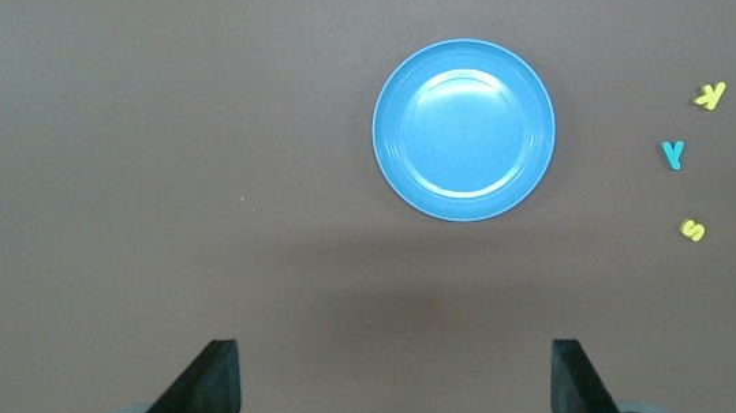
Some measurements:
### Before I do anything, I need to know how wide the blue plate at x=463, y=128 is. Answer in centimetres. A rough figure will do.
20 cm.

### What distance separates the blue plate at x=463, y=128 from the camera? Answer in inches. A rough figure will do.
23 in.

